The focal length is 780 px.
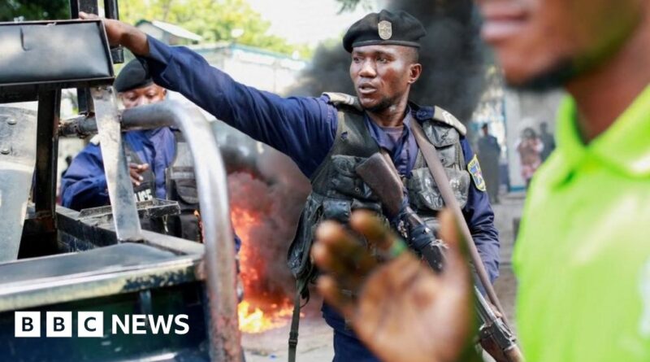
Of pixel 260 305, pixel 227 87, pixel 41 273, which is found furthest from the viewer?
pixel 260 305

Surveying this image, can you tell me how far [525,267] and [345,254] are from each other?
275 mm

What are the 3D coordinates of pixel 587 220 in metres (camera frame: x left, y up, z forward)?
(-0.33, -0.05, 0.99)

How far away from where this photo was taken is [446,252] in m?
2.88

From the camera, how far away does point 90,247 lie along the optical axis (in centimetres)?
271

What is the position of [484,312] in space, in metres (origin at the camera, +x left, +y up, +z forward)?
(-0.63, -0.52, 3.06)

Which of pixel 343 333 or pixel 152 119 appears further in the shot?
pixel 343 333

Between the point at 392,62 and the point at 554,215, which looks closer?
the point at 554,215

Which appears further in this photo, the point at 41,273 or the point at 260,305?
the point at 260,305

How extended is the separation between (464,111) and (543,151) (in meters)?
3.20

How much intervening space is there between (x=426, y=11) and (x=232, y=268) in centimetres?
862

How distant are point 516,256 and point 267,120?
1964 mm

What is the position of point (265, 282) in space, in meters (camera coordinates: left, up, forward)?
(0.54, -0.92, 7.07)

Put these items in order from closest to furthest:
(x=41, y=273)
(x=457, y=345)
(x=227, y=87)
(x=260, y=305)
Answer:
(x=457, y=345), (x=41, y=273), (x=227, y=87), (x=260, y=305)

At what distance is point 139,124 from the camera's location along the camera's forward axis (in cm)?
217

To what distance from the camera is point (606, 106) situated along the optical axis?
1.01 meters

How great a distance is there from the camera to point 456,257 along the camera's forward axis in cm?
103

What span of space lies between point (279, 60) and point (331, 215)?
12118 millimetres

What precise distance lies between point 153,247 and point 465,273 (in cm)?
118

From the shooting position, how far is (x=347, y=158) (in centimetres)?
316

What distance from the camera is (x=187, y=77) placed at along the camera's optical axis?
2.86 metres

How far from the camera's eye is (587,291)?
934 mm

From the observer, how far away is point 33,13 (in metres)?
8.81
